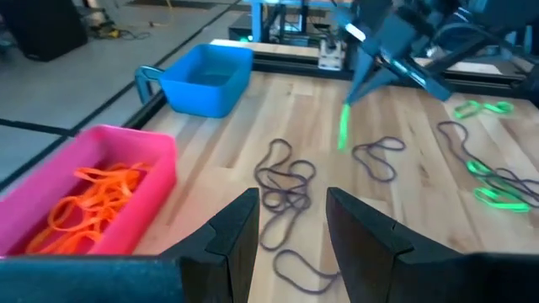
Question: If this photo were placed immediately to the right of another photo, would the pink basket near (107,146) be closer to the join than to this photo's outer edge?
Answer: yes

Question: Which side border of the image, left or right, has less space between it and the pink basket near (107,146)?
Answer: left

